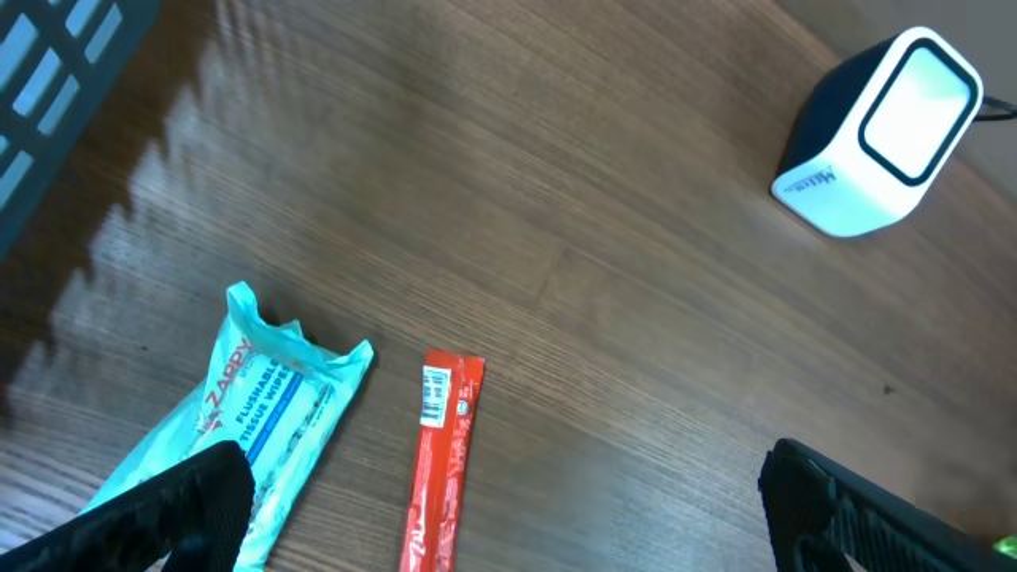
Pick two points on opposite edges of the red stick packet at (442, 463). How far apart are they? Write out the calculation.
Actual size ≈ 2.7 cm
Opposite edges: (417, 460), (464, 466)
Size in pixels = sqrt((464 - 417)^2 + (466 - 460)^2) = 47 px
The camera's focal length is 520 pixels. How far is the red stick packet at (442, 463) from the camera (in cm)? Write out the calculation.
Depth = focal length * actual size / size in pixels = 520 * 2.7 / 47 = 29.9 cm
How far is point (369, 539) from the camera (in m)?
0.280
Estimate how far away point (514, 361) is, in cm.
31.8
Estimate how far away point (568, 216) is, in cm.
34.1
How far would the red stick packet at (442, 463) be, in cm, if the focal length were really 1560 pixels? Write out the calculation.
Depth = focal length * actual size / size in pixels = 1560 * 2.7 / 47 = 89.6 cm
